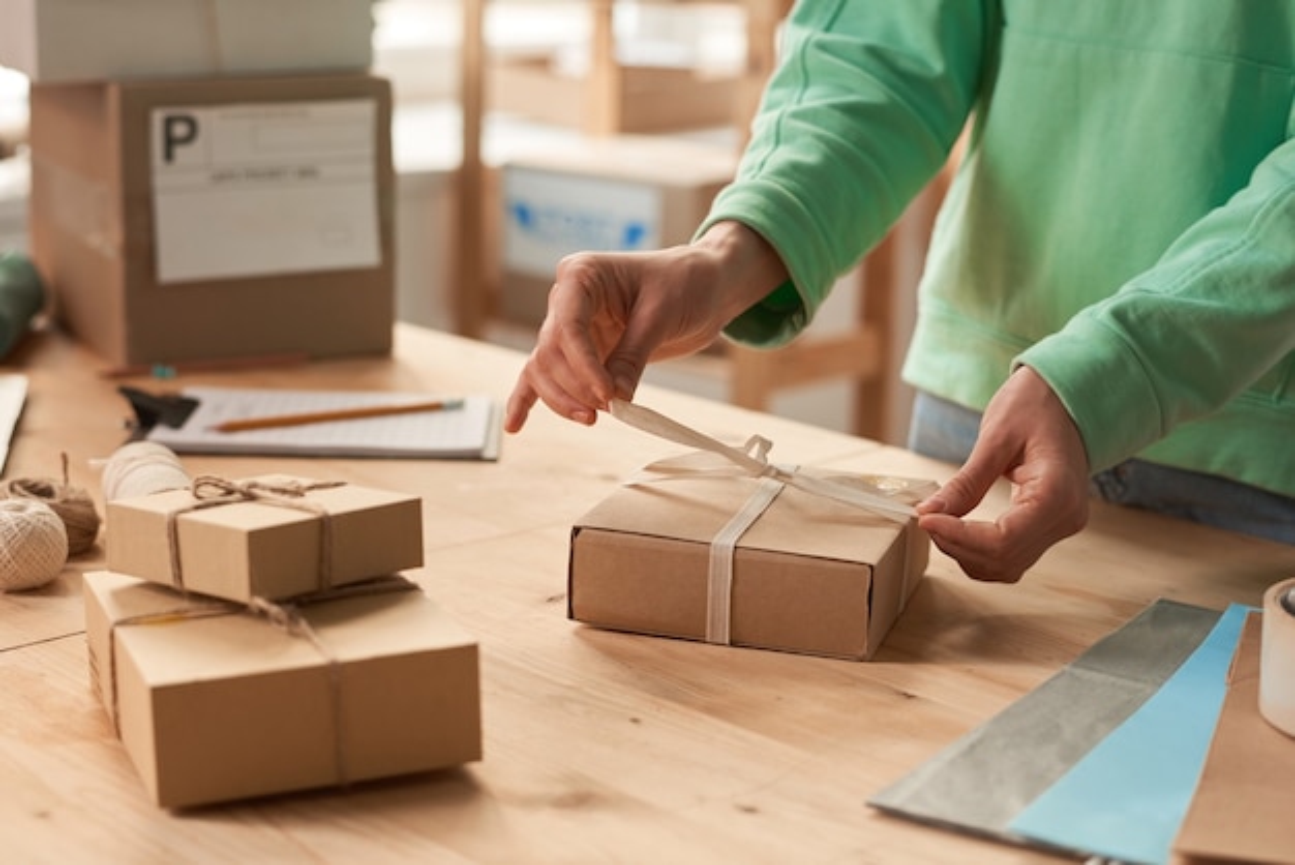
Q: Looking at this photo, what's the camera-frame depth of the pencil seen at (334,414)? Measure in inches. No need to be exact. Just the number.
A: 83
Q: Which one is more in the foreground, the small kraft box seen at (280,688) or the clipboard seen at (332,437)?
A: small kraft box
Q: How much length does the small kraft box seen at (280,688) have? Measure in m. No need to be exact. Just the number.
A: 0.21
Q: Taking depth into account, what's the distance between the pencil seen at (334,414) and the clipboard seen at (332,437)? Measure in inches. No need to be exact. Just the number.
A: 2
